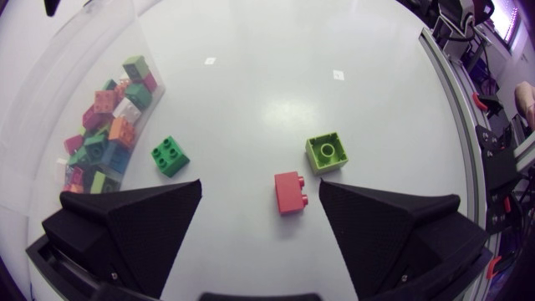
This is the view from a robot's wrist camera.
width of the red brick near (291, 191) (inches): 0.8
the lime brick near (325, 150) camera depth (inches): 7.0
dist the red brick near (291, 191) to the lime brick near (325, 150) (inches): 2.4
